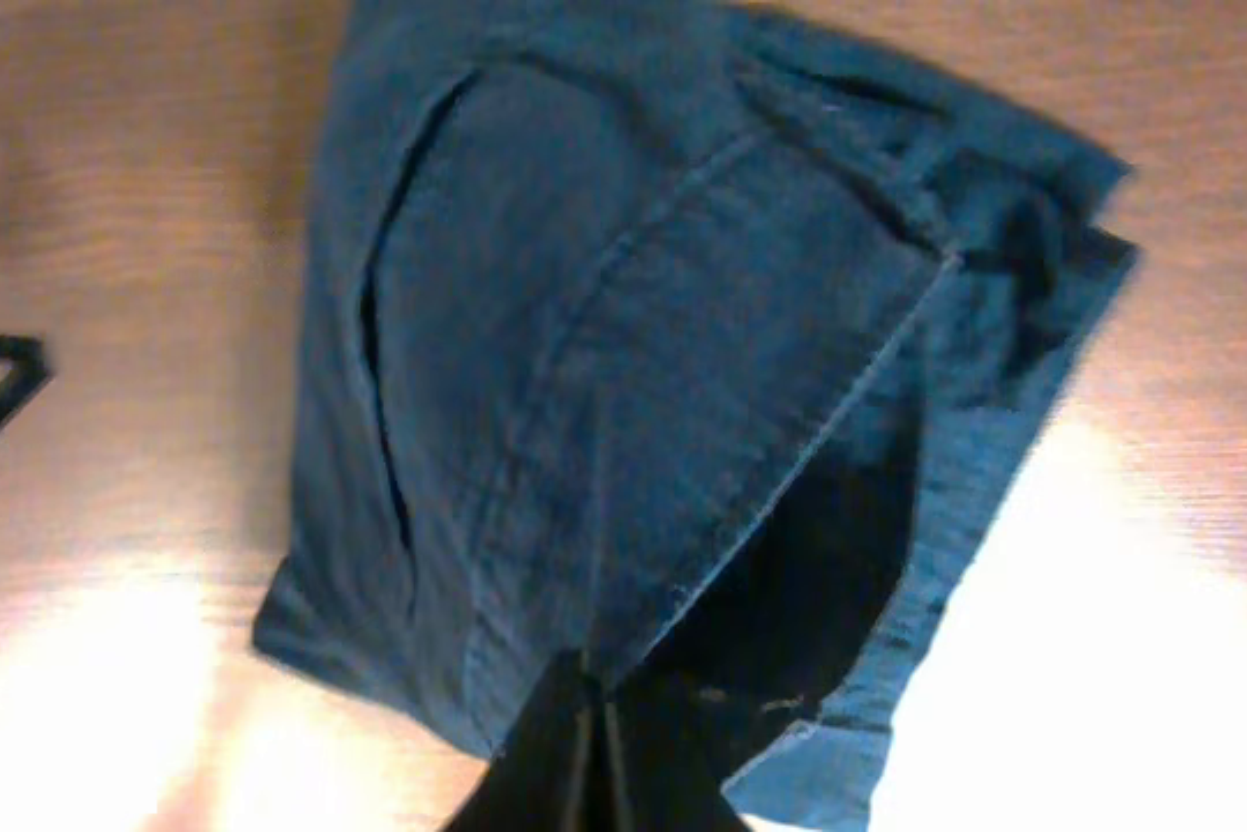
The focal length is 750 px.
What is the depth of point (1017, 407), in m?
0.282
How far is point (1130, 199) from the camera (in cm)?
26.5
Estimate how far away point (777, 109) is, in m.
0.266
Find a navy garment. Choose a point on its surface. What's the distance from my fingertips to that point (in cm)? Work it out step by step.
Where the fingertips would meet: pixel (592, 688), depth ≈ 9.5 cm
Navy garment: pixel (689, 264), depth ≈ 26.0 cm
Ahead = object depth - fingertip depth = 26.0 - 9.5 = 16.5 cm
Right of the fingertips ≈ 3.3 cm
Down from the fingertips ≈ -8.6 cm
Total distance = √(ahead² + right² + down²) = √(16.5² + 3.3² + (-8.6)²) = 18.9 cm
